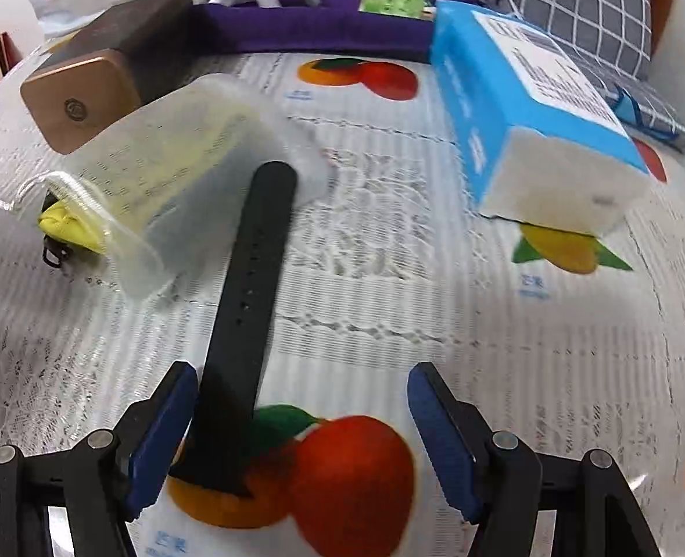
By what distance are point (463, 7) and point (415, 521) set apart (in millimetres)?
277

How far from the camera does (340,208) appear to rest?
15.8cm

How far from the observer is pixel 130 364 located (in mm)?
116

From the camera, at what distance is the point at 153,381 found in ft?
0.372

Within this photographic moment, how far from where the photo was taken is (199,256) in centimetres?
14.1

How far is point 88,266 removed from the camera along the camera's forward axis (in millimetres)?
133

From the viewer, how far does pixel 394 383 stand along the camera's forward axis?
0.121 metres

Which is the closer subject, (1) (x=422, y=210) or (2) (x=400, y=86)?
(1) (x=422, y=210)

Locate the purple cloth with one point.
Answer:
(315, 31)

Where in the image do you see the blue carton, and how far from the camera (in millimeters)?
(530,113), 118 millimeters

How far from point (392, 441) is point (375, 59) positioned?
25.4cm

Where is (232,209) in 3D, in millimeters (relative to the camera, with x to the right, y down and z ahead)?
(-48, -31, 151)

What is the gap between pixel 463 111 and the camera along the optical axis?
0.170 m

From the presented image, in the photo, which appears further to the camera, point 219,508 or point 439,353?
point 439,353

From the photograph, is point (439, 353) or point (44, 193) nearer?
point (439, 353)

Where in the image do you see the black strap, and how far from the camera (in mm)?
(251, 310), 129 mm

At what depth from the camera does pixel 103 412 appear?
105mm

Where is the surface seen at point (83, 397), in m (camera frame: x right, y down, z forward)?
(-0.099, 0.047, 0.106)

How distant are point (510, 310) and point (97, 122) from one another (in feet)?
0.768

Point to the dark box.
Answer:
(94, 84)

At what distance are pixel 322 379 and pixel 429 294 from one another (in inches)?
2.11
